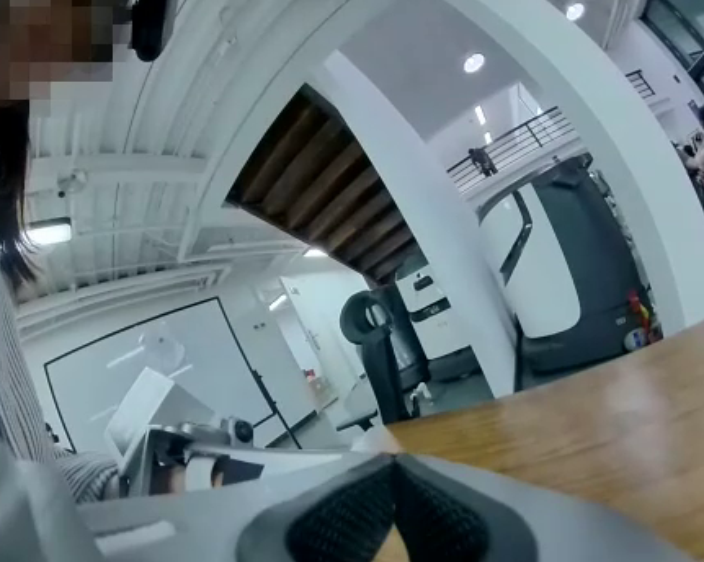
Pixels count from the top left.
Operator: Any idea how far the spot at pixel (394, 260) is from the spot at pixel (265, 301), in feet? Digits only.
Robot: 7
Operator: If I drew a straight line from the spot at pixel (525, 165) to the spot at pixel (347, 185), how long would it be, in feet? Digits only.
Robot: 17
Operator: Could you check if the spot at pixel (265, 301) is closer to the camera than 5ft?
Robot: No
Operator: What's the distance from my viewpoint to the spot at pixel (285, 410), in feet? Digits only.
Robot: 10
